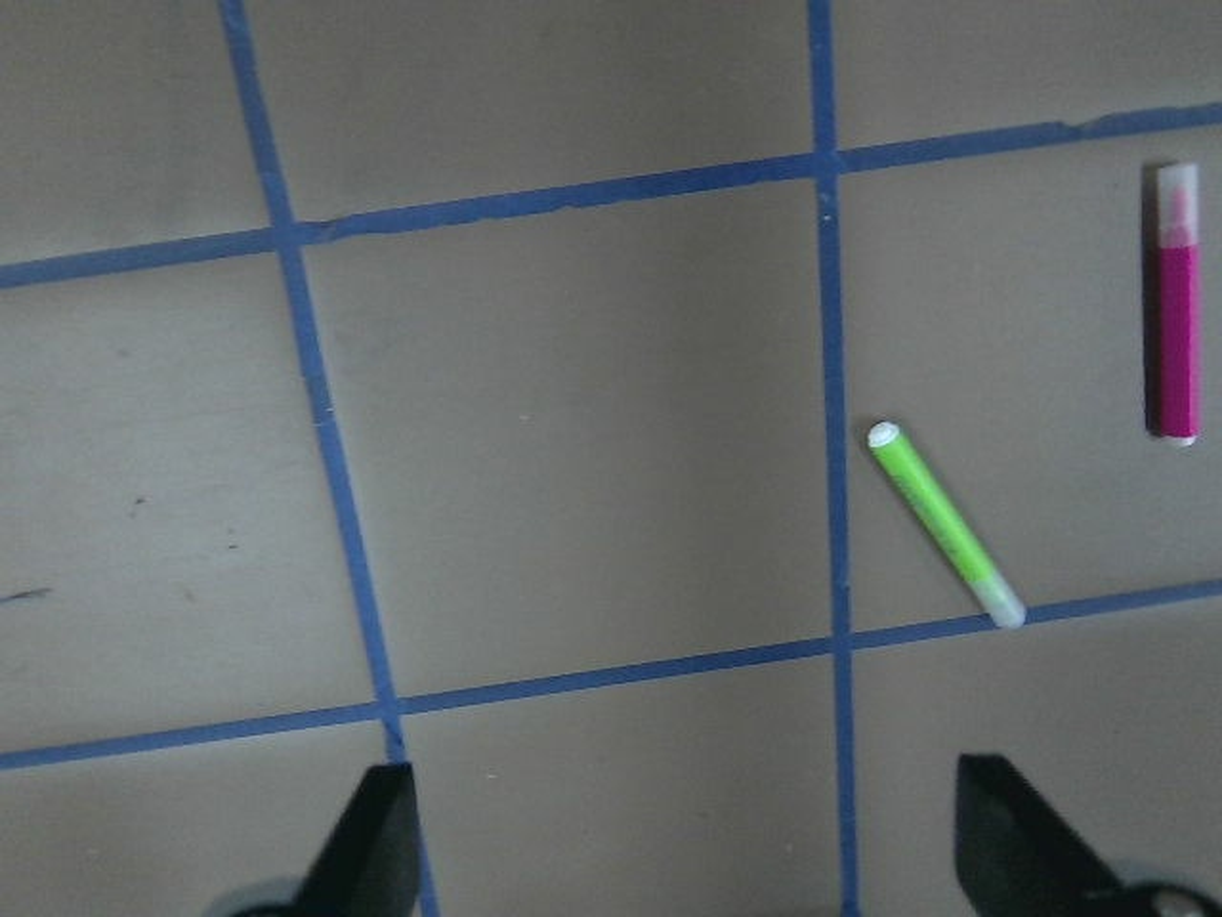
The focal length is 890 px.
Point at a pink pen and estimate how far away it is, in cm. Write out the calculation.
Position in the image: (1177, 180)
Edge pixels: (1177, 165), (1180, 444)
Size in pixels = sqrt((1180 - 1177)^2 + (444 - 165)^2) = 279 px
Physical size ≈ 13.1 cm
Depth = focal length * physical size / size in pixels = 890 * 13.1 / 279 = 41.8 cm
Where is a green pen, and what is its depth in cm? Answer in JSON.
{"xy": [892, 449], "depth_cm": 42.0}
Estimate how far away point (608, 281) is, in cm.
39.9
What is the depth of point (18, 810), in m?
0.467
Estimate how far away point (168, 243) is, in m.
0.383
